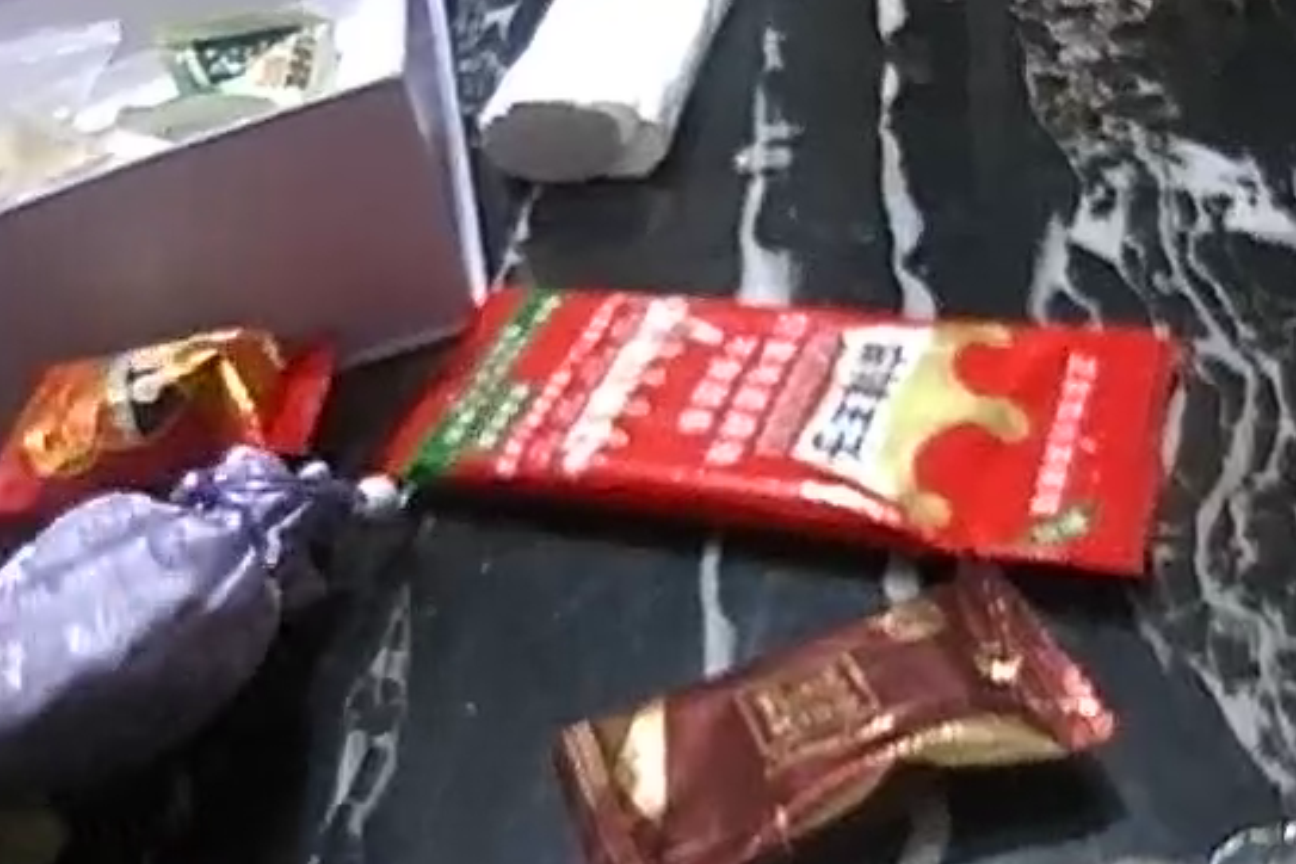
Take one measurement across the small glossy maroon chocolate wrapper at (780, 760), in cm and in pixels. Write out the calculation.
Real size: about 7.0 cm
Opposite edges: (584, 850), (1049, 639)
Size in the image = sqrt((1049 - 584)^2 + (850 - 639)^2) = 511 px
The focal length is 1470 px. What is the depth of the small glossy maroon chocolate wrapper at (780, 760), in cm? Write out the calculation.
Depth = focal length * real size / size in the image = 1470 * 7.0 / 511 = 20.1 cm
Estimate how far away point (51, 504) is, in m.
0.243
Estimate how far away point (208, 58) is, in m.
0.385
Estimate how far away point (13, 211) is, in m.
0.257
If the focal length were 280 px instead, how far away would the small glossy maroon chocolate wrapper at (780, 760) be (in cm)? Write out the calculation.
Depth = focal length * real size / size in the image = 280 * 7.0 / 511 = 3.8 cm
